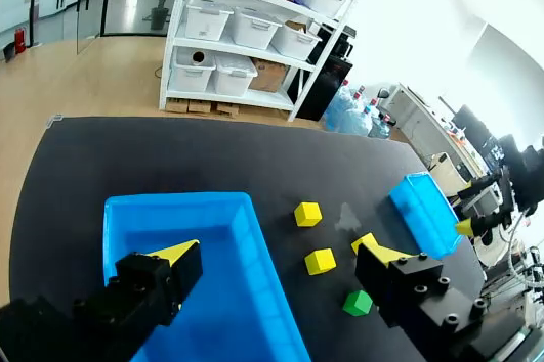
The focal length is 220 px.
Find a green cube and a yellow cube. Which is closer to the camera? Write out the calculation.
Green cube: pixel (358, 304), depth ≈ 24.5 cm
Yellow cube: pixel (307, 212), depth ≈ 32.7 cm
Depths: 24.5 < 32.7
Answer: green cube
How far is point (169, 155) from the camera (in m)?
0.326
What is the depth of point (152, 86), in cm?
151.3
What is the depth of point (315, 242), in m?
0.328
